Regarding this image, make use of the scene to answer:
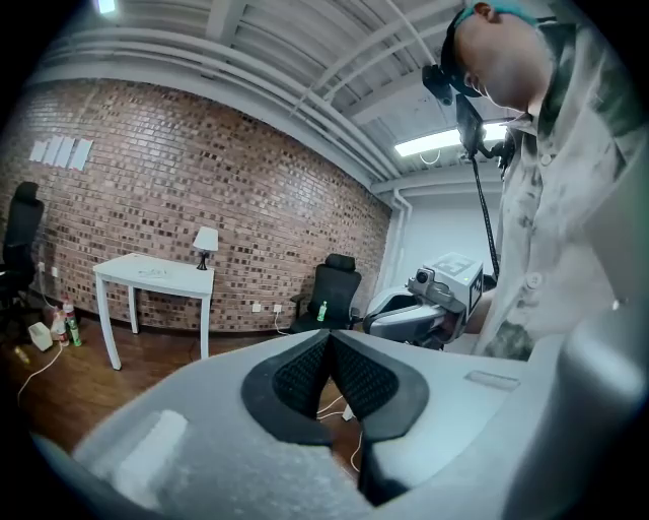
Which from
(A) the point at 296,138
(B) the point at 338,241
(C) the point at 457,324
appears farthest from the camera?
(B) the point at 338,241

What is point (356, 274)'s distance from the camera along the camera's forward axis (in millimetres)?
1611

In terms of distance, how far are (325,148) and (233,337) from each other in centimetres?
246.6

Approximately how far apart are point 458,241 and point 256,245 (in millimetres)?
2637

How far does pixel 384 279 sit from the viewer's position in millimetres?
2515

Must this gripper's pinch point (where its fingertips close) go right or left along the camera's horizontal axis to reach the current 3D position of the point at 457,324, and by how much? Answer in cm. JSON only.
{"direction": "right", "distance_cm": 17.8}

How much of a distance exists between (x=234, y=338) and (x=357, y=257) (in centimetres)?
199.0

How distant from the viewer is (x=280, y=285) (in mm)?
1665

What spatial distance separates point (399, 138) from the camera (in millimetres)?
1654

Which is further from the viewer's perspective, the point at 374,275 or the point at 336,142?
the point at 374,275

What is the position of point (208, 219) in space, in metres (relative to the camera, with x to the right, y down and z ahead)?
(-1.023, -0.327, 1.138)

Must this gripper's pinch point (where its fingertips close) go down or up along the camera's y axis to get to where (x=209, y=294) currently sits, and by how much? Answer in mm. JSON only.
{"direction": "down", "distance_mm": 168}

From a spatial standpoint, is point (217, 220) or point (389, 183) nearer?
point (217, 220)

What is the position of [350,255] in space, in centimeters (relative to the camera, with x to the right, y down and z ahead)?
(38.9, -2.4, 228.4)

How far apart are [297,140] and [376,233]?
1907mm

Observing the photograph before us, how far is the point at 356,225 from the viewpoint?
7.463 feet

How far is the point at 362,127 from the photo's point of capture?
1613mm

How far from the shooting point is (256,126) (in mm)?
1196

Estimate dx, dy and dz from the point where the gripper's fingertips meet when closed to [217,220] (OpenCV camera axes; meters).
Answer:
(-0.968, -0.377, 1.080)

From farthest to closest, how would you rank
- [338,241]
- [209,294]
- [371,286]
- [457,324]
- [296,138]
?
[371,286]
[338,241]
[296,138]
[209,294]
[457,324]

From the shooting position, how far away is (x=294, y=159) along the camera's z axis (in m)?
1.524

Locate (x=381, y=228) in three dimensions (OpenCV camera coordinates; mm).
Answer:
(1060, -538, 2707)

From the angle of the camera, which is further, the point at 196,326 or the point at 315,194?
the point at 315,194

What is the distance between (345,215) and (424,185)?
118.6cm

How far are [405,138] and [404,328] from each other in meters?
2.447

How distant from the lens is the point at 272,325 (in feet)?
5.462

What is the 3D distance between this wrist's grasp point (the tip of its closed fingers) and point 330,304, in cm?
151.2
